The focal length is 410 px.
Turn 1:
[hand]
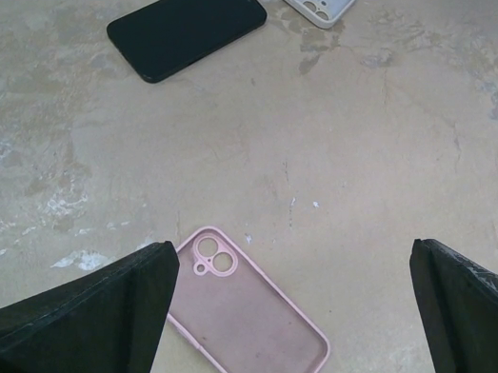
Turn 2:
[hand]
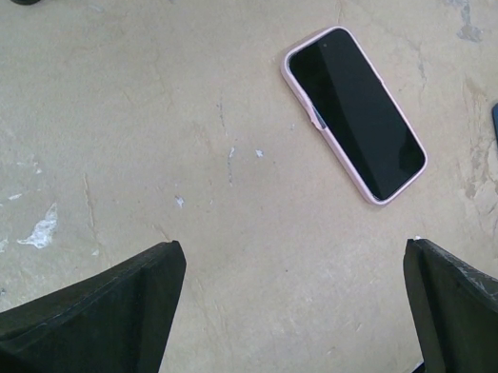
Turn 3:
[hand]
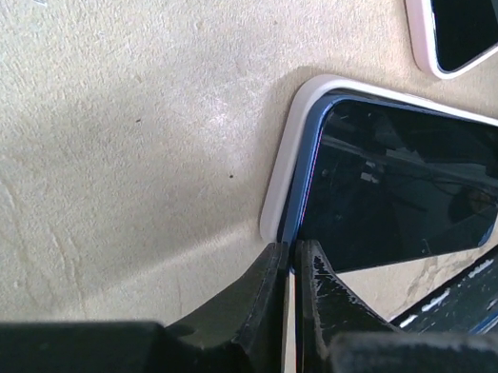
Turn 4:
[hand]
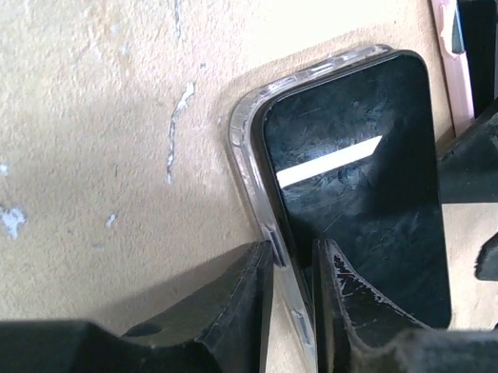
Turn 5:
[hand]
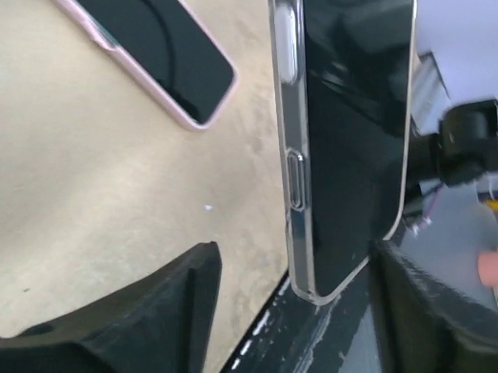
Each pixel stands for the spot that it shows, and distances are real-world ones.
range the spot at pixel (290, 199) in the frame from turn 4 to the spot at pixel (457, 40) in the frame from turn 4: 10.6 cm
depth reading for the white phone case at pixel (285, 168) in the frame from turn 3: 15.4 cm
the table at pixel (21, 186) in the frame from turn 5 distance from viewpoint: 24.5 cm
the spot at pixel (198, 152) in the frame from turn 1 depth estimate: 37.9 cm
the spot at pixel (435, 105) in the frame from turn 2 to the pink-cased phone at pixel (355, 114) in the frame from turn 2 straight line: 10.0 cm
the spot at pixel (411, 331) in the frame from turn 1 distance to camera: 35.8 cm
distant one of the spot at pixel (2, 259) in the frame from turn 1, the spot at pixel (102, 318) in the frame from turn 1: The spot at pixel (2, 259) in the frame from turn 1
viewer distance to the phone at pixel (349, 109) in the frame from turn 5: 13.2 cm
